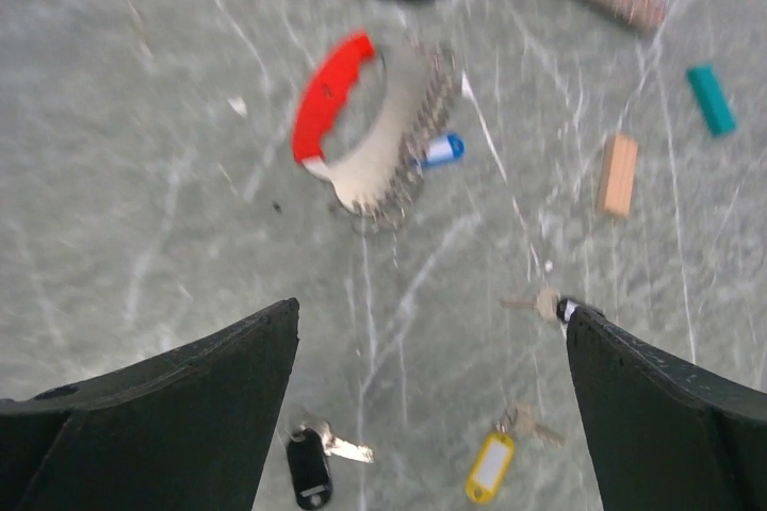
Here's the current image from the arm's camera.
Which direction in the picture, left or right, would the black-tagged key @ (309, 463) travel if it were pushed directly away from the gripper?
left
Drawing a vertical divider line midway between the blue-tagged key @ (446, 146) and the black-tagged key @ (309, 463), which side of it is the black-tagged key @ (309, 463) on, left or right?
left
